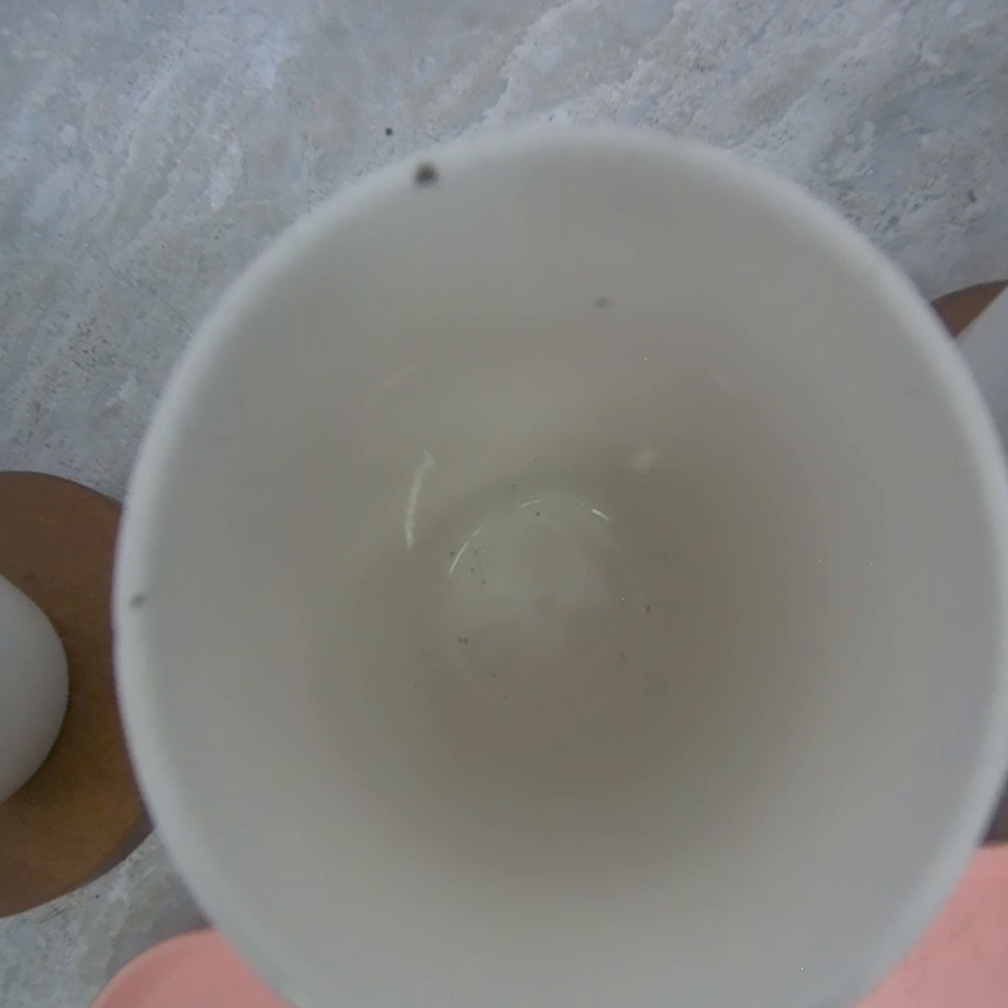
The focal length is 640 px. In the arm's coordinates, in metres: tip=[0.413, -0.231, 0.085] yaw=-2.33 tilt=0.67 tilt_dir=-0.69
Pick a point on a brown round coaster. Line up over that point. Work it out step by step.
Brown round coaster: pixel (47, 789)
Going straight down, the gripper lands at: (549, 851)
Offset right in the image ≈ -0.126 m
Offset up in the image ≈ 0.015 m
Image right, in the arm's axes = (cos(yaw), sin(yaw)) = (cos(-2.33), sin(-2.33)) = (-0.688, -0.725)
Image up, in the arm's axes = (-sin(yaw), cos(yaw)) = (0.725, -0.688)
Move = offset right * image right + offset up * image up = -0.126 * (-0.688, -0.725) + 0.015 * (0.725, -0.688) = (0.098, 0.081) m
New position = tip + move = (0.413, -0.231) + (0.098, 0.081) = (0.511, -0.150) m
Length of the move = sqrt(0.098^2 + 0.081^2) = 0.127 m
Lined up to begin with (within 0.02 m)? 0.127 >= 0.02, so no
